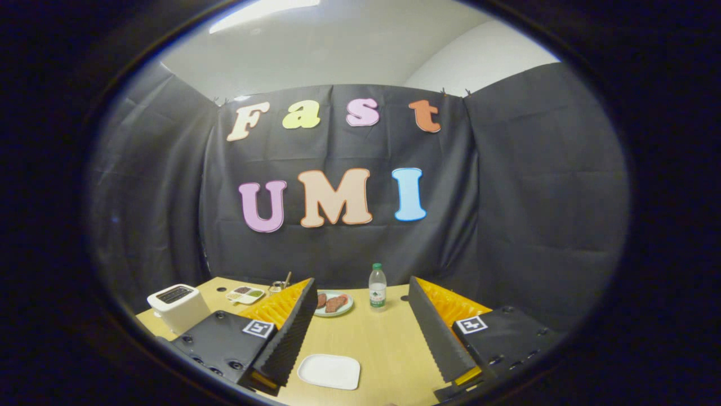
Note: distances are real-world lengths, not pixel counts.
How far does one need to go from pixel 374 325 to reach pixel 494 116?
1.25 m

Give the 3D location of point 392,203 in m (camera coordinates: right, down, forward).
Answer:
(0.135, -0.036, 0.905)

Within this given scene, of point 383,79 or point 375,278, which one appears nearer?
point 375,278

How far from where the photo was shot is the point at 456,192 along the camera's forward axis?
33.52 inches

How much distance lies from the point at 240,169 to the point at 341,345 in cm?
109.4

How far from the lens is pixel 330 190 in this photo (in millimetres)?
897

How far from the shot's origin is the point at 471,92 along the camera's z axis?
2.922 ft

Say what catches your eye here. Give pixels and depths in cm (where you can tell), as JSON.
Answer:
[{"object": "green cap", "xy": [377, 266], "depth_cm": 59.1}, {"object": "utensil", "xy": [288, 277], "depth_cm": 67.7}, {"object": "small white tray", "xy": [245, 293], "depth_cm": 63.1}, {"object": "round plate", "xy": [334, 304], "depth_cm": 62.2}, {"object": "wooden table", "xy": [382, 344], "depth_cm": 38.9}, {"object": "white toaster", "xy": [178, 305]}]

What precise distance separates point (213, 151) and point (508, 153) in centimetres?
169.9

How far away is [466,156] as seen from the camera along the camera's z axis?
865 millimetres

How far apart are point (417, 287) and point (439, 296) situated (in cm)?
2.1

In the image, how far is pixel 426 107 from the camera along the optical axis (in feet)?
3.06

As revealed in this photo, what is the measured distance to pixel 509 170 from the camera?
2.190 ft

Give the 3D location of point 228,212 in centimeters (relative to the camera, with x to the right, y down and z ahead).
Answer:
(-79.6, 1.8, 86.6)

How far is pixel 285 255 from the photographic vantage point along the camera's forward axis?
0.89 metres

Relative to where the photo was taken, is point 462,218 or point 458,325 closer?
point 458,325

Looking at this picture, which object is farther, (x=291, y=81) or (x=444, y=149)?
(x=291, y=81)

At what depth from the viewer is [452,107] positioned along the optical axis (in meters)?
0.91
